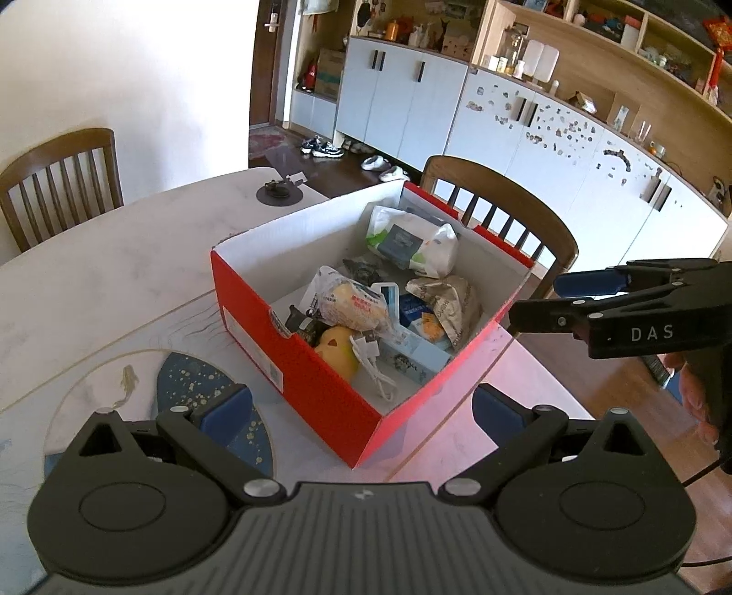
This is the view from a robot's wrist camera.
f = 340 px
Operator: Which one's further back, the red cardboard box at [320, 366] or the point at [597, 230]? Answer in a sentence.
Robot: Of the two, the red cardboard box at [320, 366] and the point at [597, 230], the farther is the point at [597, 230].
Operator: Depth reading at the point at [281, 76]? In cm, please. Answer in a sentence.
Robot: From where the picture was taken, the point at [281, 76] is about 253.3 cm away.
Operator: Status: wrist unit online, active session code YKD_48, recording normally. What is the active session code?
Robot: YKD_48
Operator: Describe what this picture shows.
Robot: A black gripper with blue pads faces an open red and white box of packets and small items on a table, with wooden chairs, white cabinets and another gripper device around it.
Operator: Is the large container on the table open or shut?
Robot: It is open at the top.
Operator: Which sits in front relative to the camera, the yellow toy at [339, 350] or the point at [452, 310]? Answer in a sentence.
Robot: In the comparison between the yellow toy at [339, 350] and the point at [452, 310], the closer to the camera is the yellow toy at [339, 350].
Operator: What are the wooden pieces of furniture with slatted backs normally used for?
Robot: Sitting on
Operator: Tell me: the point at [352, 307] or the point at [451, 298], which is nearer the camera? Answer in a sentence.
Robot: The nearer to the camera, of the point at [352, 307] and the point at [451, 298], is the point at [352, 307].
